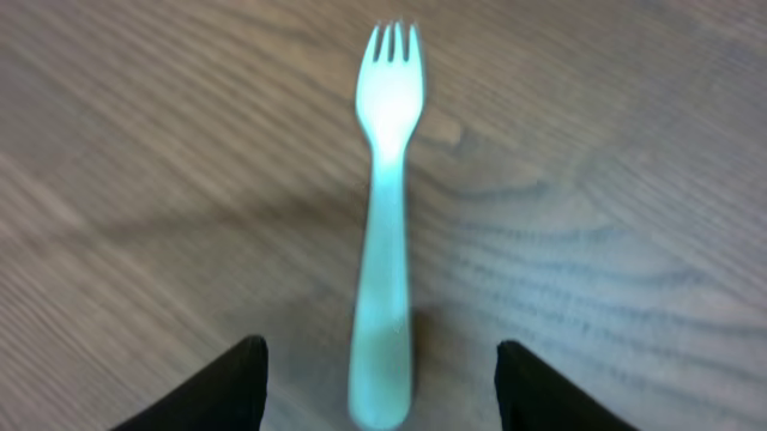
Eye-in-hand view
Question: Within 20 millimeters, is the end effector aimed at the light-blue fork at pixel (390,84)? Write 1 for yes and 0 for no.
Answer: 0

